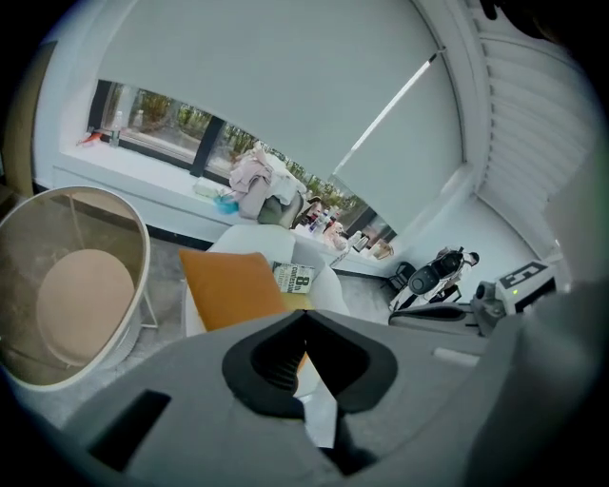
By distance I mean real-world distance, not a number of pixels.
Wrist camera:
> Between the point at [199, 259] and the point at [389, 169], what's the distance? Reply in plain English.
Around 1.534m.
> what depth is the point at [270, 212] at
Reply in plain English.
0.834m or so.
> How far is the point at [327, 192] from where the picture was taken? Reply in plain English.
Roughly 1.449m.
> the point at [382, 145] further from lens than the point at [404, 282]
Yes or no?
no
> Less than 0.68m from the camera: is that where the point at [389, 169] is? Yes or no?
no
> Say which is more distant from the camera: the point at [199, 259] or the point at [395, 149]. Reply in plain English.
The more distant is the point at [395, 149].
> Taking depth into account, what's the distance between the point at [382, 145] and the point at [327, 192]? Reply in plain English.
They're about 0.682m apart.
